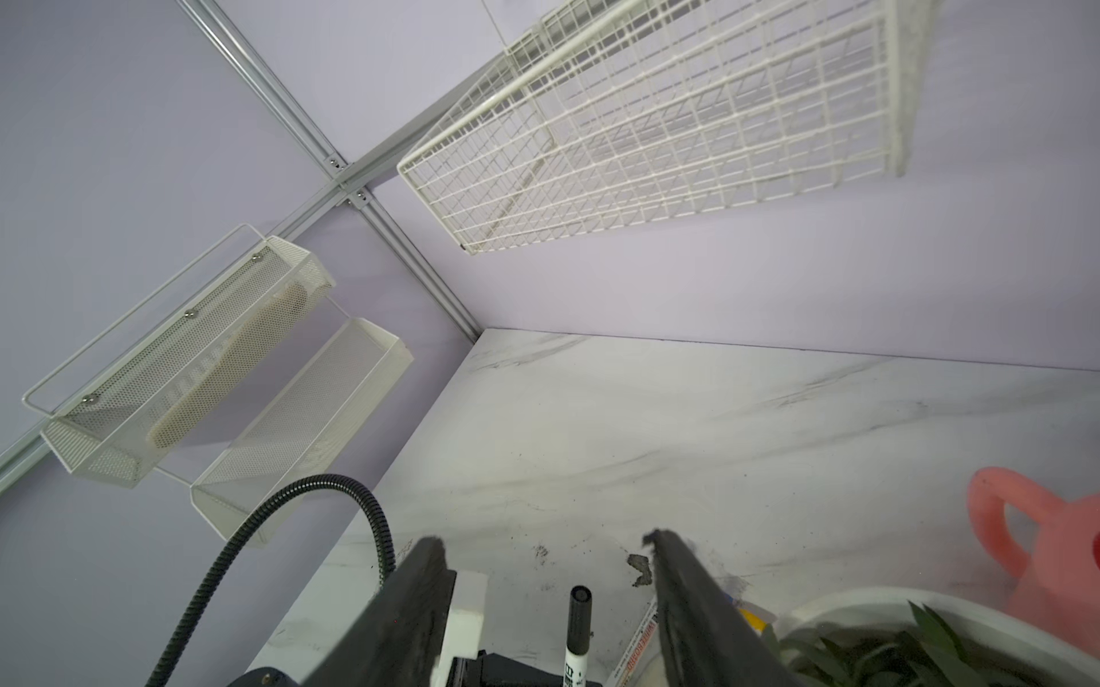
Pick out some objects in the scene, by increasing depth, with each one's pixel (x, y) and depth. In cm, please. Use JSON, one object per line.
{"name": "green plant", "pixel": [932, 654], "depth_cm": 14.8}
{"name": "black and white marker", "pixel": [578, 634], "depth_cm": 22.6}
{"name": "white wire basket", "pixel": [116, 378], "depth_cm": 50.3}
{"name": "white wire basket", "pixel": [300, 433], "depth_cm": 62.5}

